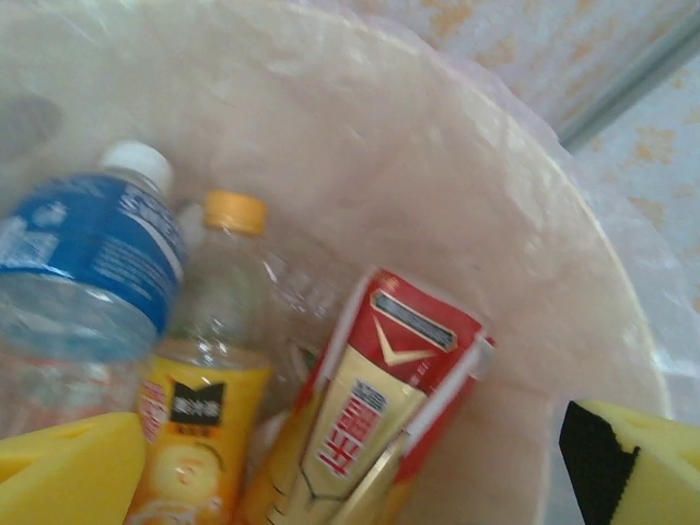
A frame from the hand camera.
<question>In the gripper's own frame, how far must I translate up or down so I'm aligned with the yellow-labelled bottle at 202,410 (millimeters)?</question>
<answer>66 down</answer>
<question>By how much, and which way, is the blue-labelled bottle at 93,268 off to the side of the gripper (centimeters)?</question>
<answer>8.0 to the left</answer>
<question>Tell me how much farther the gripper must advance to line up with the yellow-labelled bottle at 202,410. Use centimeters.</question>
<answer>6.9</answer>
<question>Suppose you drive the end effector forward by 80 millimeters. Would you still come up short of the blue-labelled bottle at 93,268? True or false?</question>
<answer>false</answer>
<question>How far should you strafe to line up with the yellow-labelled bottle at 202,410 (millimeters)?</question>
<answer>64 to the left</answer>
